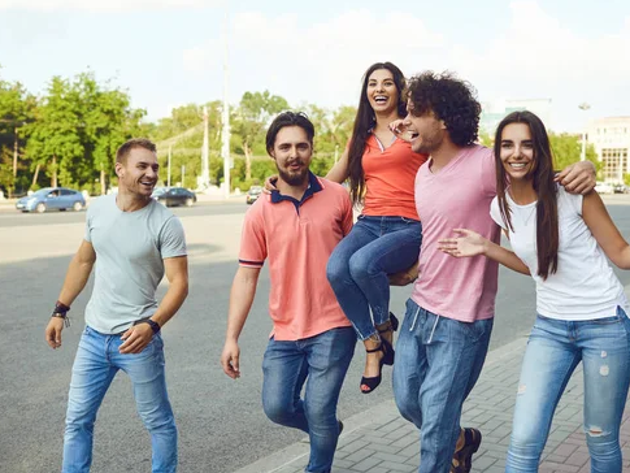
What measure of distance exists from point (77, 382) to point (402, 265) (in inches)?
67.7

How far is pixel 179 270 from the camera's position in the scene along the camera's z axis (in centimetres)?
383

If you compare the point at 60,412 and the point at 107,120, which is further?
the point at 107,120

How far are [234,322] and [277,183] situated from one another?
0.75 m

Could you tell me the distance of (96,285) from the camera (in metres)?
3.97

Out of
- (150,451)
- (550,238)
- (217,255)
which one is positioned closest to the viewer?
(550,238)

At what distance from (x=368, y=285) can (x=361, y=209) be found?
0.70 metres

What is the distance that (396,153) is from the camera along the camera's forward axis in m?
4.03

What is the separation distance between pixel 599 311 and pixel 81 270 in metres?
2.62

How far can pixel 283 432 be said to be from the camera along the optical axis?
525 cm

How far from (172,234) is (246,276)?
428mm

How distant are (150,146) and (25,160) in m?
61.9

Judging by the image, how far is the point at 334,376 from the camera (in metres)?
3.74

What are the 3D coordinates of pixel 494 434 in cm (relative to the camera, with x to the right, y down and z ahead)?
(117, 129, 488)

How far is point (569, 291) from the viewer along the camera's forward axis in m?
3.12

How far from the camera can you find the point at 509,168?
316 cm

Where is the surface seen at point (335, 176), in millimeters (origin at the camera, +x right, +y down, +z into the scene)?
(122, -353, 4413)

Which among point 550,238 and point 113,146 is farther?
point 113,146

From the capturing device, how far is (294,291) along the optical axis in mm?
3817

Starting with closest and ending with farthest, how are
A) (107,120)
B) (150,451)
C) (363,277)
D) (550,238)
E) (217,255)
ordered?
(550,238) < (363,277) < (150,451) < (217,255) < (107,120)

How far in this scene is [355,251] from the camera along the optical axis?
380 cm

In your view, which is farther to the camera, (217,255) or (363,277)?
(217,255)

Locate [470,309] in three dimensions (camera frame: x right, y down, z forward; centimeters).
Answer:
(71, 34, 343)
